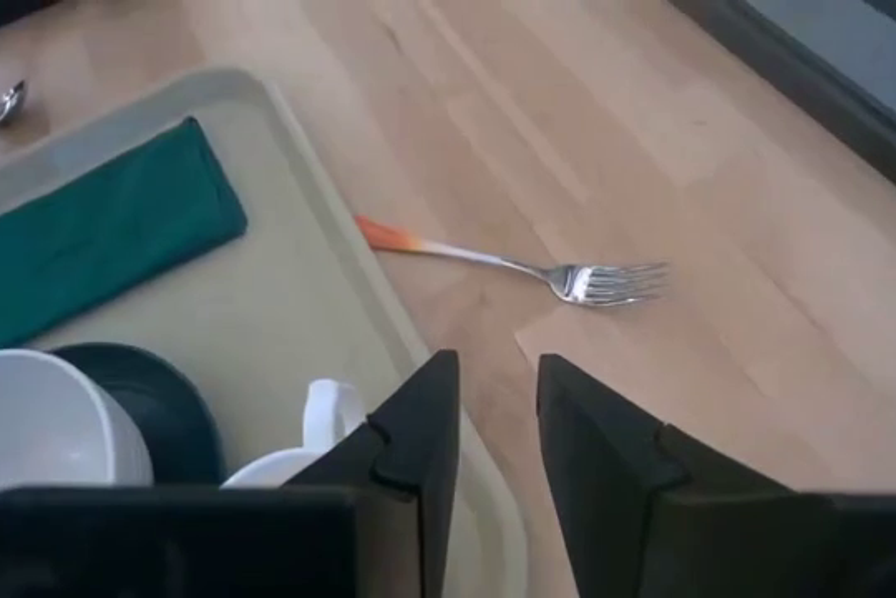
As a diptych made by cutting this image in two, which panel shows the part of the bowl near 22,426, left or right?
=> left
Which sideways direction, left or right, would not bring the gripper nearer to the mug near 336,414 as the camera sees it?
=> right
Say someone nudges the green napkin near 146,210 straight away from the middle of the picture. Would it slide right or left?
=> left
